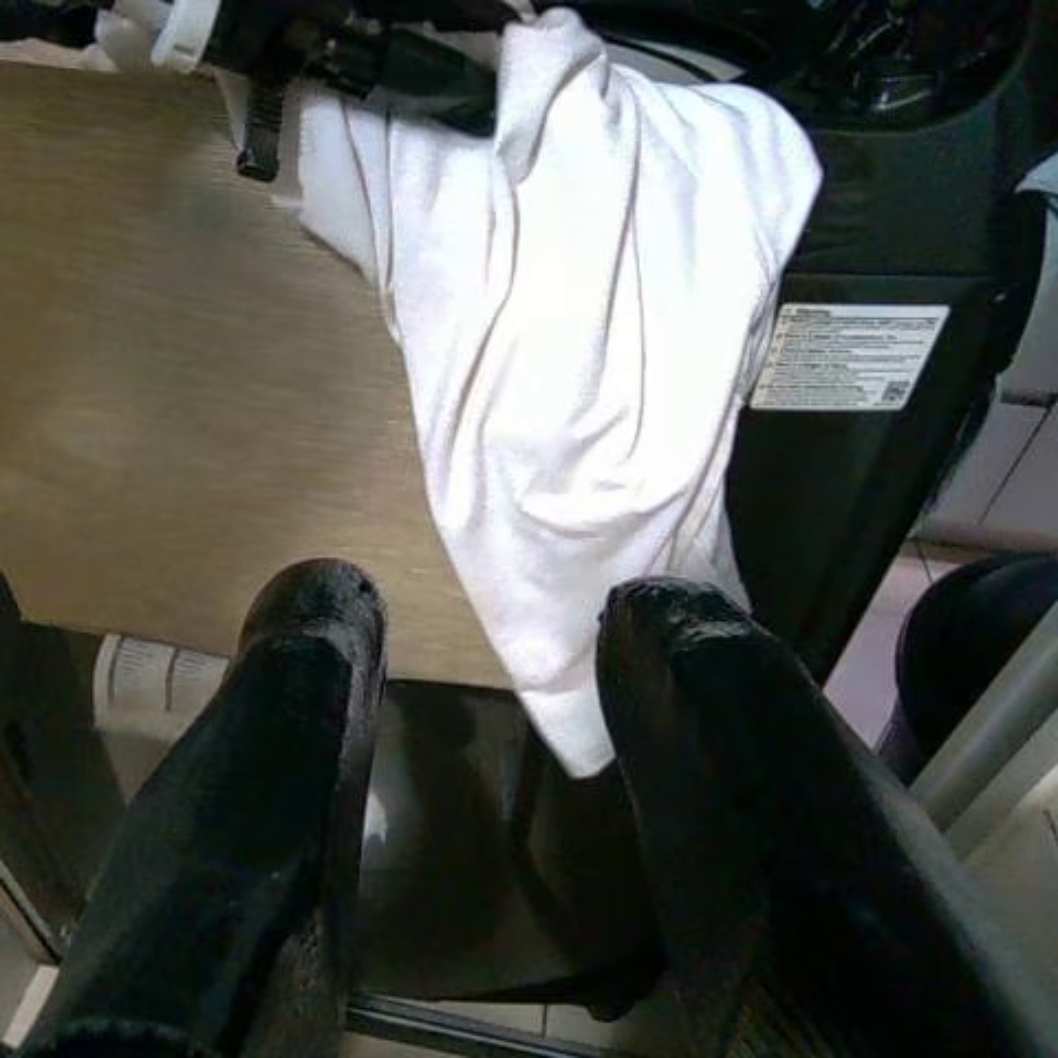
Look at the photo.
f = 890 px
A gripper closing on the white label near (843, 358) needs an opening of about 5.9 centimeters.
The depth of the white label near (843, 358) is 33.3 centimeters.
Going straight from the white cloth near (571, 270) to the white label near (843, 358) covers 11.7 centimeters.
